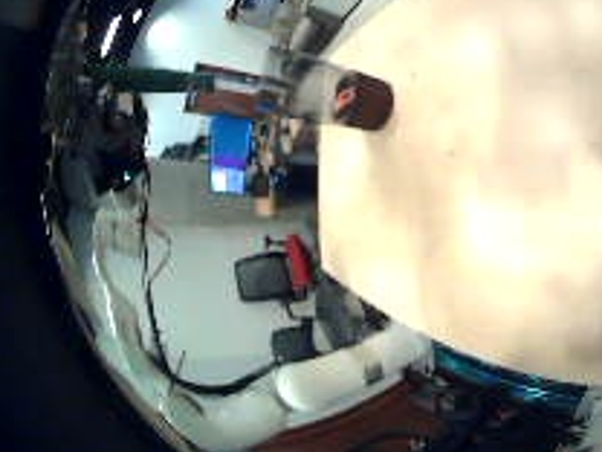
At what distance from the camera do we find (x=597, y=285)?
0.089m

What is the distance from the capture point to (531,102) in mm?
116

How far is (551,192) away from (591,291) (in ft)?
0.427

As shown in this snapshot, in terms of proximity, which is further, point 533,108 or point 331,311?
point 331,311

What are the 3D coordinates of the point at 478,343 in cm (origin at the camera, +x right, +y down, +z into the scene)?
(23.1, 21.1, 26.1)

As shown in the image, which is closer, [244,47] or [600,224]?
[600,224]

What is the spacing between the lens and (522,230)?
0.168m

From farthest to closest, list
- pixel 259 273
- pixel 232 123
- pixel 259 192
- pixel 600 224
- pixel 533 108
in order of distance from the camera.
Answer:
pixel 259 273
pixel 232 123
pixel 259 192
pixel 533 108
pixel 600 224

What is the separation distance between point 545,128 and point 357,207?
0.445 m

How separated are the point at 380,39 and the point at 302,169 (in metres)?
2.082

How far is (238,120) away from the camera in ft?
6.066

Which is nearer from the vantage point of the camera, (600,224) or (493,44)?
(600,224)

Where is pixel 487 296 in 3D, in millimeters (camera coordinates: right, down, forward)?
(231, 123, 234)

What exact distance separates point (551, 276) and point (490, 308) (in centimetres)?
10.5

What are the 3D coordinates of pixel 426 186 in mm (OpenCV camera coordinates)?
(196, -56, 310)

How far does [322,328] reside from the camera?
1759mm

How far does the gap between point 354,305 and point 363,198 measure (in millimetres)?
1895

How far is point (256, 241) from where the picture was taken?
2.774 m

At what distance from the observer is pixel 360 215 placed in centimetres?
52.9

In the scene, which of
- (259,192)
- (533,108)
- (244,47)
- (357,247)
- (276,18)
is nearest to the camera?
(533,108)

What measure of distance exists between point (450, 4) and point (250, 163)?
2.044m

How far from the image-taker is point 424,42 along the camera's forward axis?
25.8 centimetres

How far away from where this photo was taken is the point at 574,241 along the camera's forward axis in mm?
109
